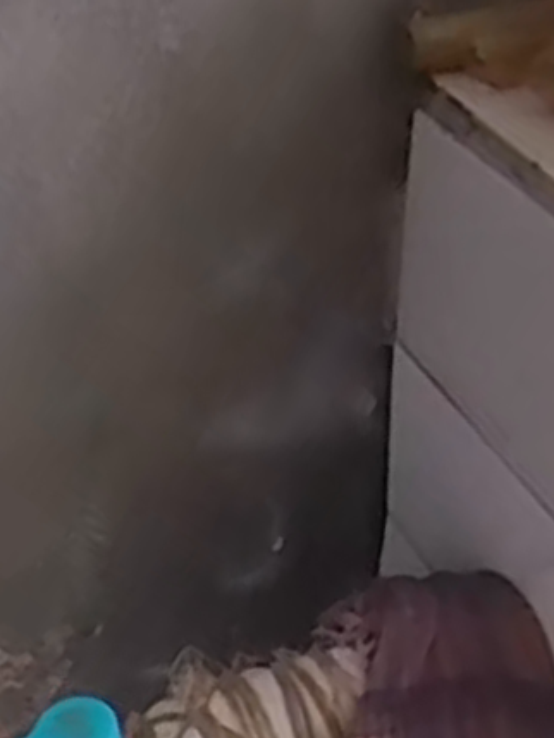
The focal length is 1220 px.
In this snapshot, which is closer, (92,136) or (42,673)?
(92,136)

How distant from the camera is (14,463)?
0.52m

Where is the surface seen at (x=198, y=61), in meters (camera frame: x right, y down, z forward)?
(-0.028, -0.109, 0.449)

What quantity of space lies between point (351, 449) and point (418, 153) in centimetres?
15.5

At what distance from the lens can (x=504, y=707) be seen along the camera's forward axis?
17.61 inches

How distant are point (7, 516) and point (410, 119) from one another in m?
0.24

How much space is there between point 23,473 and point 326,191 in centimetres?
17.8

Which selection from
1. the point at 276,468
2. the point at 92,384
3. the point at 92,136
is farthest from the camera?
the point at 276,468

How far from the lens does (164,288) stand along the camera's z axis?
49.3 centimetres

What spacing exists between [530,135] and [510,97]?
25 mm

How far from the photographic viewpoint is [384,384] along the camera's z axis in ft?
1.82

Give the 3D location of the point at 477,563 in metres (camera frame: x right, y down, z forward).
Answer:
(0.084, 0.081, 0.508)

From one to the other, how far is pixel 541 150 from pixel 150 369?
187 millimetres

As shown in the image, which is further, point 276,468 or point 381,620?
point 276,468

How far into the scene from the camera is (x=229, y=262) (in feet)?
1.61

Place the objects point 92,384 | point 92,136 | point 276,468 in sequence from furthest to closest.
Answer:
1. point 276,468
2. point 92,384
3. point 92,136

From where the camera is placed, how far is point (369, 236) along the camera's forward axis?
0.50m

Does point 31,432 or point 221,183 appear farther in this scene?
point 31,432

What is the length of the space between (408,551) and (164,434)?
0.13 m

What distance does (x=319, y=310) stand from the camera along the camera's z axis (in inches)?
20.38

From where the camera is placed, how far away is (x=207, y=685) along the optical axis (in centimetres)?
45.7

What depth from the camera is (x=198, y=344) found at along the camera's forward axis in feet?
1.69

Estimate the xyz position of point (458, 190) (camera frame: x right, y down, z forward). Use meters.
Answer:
(0.067, -0.066, 0.462)
